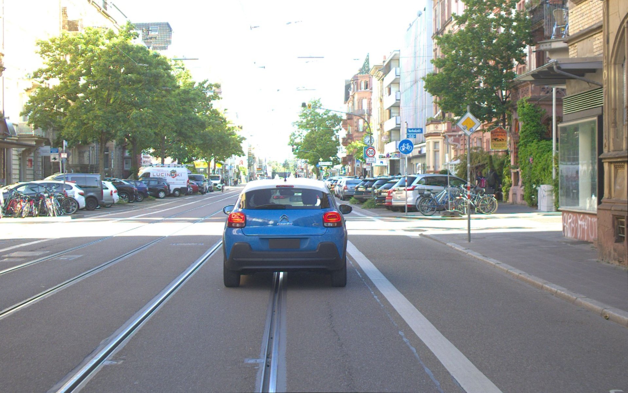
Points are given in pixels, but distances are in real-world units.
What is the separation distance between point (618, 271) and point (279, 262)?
6092mm

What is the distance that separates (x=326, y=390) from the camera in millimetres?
8047

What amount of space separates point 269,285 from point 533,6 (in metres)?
47.5

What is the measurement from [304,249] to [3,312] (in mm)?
3857

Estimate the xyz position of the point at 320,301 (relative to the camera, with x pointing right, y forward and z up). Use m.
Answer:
(0.10, 13.62, -1.32)

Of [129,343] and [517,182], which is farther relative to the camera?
[517,182]

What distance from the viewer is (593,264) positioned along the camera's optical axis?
18.9m

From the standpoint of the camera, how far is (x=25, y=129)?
64.8 meters

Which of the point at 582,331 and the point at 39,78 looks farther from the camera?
the point at 39,78

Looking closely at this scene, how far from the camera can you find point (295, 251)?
14.5 m

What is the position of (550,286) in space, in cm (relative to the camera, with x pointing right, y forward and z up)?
(342, 1605, -133)

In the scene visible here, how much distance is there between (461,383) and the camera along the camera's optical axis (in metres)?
8.38

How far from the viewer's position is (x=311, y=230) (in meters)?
14.6

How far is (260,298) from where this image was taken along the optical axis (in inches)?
548

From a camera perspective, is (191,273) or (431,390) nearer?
(431,390)

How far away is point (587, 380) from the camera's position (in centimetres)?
869

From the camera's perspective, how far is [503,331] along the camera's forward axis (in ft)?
37.5

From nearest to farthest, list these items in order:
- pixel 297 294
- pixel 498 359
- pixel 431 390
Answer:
pixel 431 390 → pixel 498 359 → pixel 297 294

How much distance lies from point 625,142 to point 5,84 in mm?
53568

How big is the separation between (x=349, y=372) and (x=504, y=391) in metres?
1.32

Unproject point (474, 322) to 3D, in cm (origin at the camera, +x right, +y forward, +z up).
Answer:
(173, 1192, -137)

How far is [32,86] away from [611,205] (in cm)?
5514

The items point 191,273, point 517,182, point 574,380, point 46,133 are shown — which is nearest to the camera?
point 574,380
